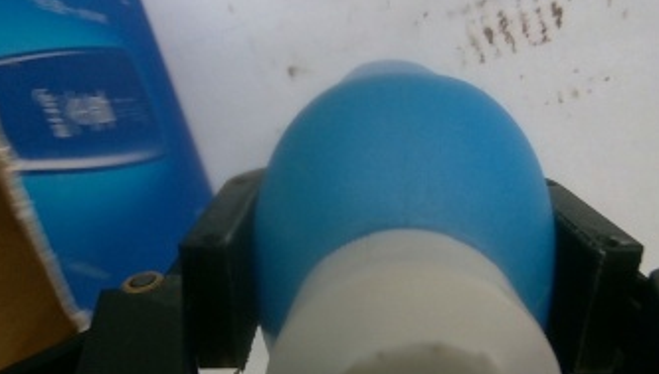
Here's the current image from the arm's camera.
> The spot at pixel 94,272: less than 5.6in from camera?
No.
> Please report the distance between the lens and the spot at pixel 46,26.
19.5cm.
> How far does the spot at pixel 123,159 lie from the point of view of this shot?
22.7cm.
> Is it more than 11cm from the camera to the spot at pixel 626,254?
No.
